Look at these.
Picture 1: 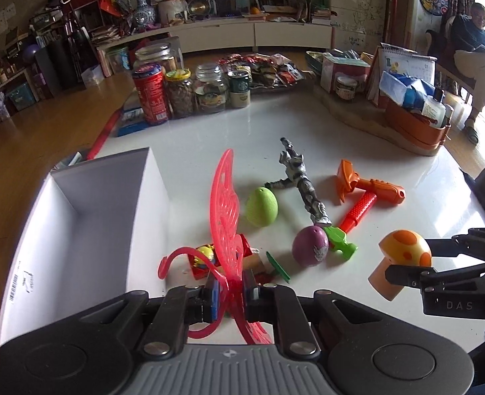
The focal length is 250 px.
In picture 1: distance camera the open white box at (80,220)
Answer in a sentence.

The image puts the open white box at (80,220) at a depth of 15.4 inches.

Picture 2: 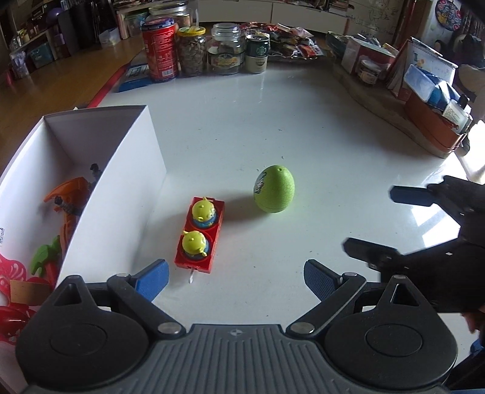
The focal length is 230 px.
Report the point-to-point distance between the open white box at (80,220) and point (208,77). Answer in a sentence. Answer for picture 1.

The distance of the open white box at (80,220) from point (208,77) is about 17.2 inches.

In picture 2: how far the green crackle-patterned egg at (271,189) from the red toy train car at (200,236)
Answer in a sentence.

The distance of the green crackle-patterned egg at (271,189) from the red toy train car at (200,236) is about 3.5 inches.

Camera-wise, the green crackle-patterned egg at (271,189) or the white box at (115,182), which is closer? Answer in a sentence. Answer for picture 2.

Between the green crackle-patterned egg at (271,189) and the white box at (115,182), the one more in the foreground is the white box.

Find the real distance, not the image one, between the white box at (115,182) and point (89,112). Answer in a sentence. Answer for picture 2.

As the crow flies, the white box at (115,182) to point (89,112) is 5.2 inches.

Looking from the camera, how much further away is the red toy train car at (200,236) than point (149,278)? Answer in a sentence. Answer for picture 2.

Subtracting the depth of point (149,278) from that of the red toy train car at (200,236) gives 4.5 inches.

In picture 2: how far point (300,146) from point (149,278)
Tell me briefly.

The distance separating point (300,146) and point (149,278) is roughly 12.6 inches.

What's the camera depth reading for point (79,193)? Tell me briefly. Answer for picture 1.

Looking through the camera, point (79,193) is about 14.4 inches away.

